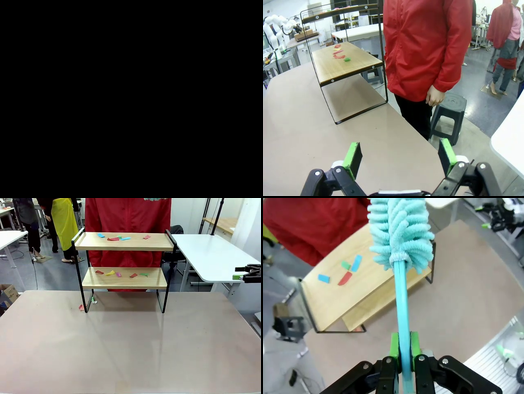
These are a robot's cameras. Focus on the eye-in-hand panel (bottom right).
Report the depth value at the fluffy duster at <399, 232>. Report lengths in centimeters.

11.1 cm.

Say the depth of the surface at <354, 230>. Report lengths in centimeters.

62.8 cm.

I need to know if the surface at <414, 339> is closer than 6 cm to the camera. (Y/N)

N.

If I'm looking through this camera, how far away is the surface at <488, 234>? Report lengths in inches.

60.9 in.

